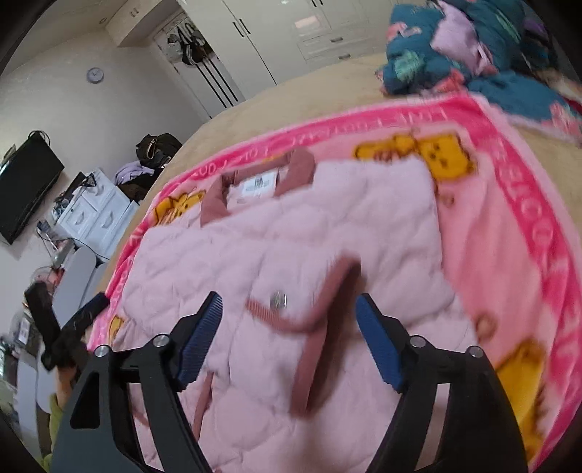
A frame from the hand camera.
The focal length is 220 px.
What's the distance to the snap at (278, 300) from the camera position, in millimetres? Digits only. 191
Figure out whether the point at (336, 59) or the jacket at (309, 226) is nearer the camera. jacket at (309, 226)
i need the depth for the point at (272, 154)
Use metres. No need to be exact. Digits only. 0.51
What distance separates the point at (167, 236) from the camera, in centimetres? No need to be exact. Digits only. 35
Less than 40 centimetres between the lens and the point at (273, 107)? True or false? False.
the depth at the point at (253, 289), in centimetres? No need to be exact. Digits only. 21
